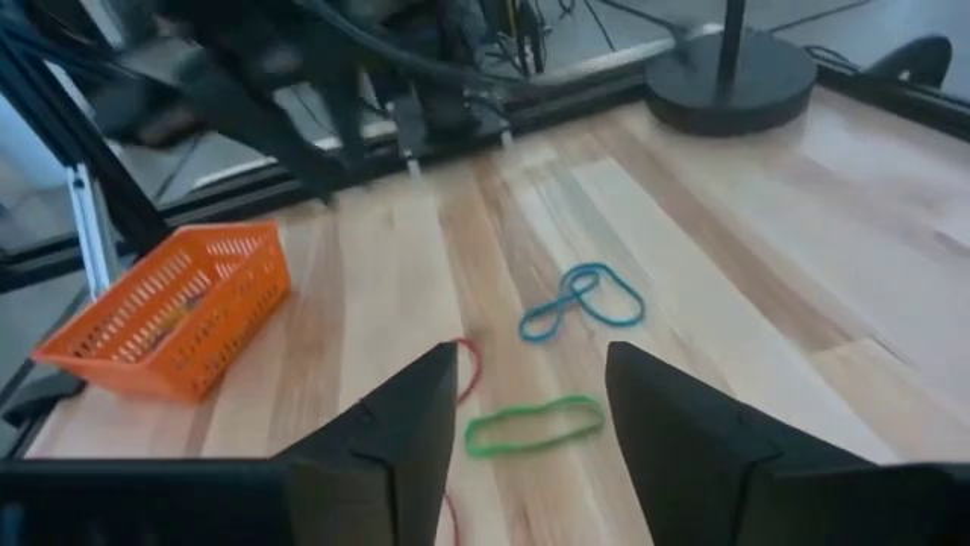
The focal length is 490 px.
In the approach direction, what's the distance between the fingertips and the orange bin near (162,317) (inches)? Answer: 10.7
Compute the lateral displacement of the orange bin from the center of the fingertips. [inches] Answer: 11.1 to the left
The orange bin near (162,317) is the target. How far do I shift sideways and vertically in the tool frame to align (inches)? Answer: 11.1 to the left and 4.7 down
